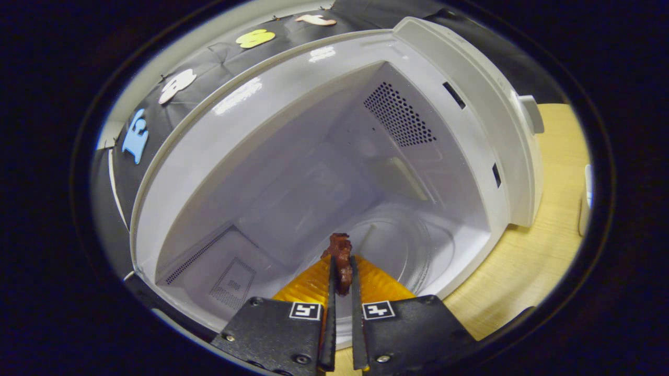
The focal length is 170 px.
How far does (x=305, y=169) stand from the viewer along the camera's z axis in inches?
11.22

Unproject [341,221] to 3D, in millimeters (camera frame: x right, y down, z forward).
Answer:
(8, 65, 321)

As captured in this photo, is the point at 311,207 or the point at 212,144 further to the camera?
the point at 311,207

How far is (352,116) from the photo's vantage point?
154 millimetres

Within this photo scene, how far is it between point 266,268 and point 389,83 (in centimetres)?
35.7

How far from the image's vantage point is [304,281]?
0.095m

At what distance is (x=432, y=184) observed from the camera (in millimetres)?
137

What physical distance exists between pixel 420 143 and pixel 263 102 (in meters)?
0.106

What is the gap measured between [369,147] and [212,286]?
29.4cm

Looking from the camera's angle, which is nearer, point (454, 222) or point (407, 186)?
point (454, 222)

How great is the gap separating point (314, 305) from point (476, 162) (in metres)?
0.136

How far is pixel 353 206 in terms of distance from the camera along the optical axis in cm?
32.1

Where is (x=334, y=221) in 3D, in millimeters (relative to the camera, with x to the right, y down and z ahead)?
(-4, 66, 319)

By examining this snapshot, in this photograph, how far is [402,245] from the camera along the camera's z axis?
7.13 inches

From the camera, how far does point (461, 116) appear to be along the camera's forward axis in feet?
0.240

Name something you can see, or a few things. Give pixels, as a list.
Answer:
- glass turntable (398, 251)

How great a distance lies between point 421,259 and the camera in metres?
0.148

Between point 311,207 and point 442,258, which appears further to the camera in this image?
point 311,207
